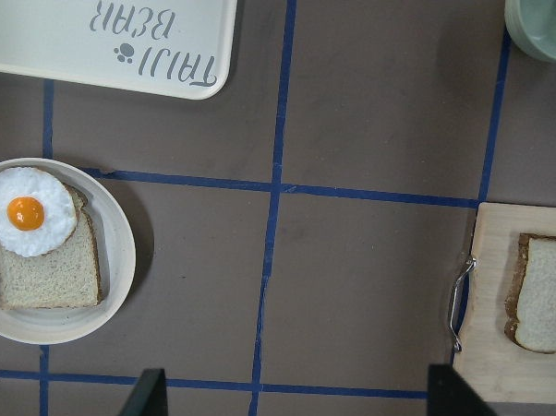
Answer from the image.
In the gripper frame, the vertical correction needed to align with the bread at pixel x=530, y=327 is 3.8 inches down.
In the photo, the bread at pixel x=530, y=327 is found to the right of the gripper.
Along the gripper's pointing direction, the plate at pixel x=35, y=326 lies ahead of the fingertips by 12.0 inches.
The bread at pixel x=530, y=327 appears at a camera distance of 19.3 inches.
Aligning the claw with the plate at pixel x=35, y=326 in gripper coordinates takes 10.4 inches left and 3.4 inches down.
